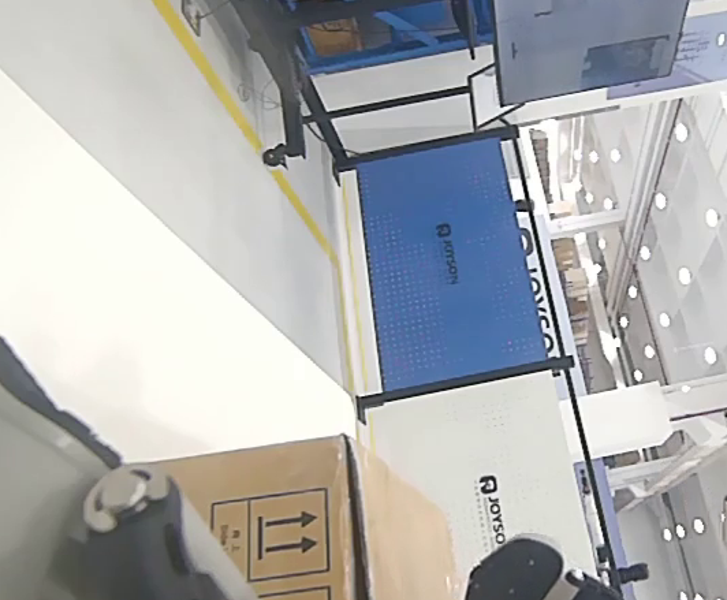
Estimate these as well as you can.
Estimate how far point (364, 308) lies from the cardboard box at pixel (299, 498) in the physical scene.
3.3 meters.
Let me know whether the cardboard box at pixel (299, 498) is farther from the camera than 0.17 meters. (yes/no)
Yes.
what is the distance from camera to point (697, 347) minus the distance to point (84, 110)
4.1 meters.
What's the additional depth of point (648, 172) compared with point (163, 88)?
3.4 meters.
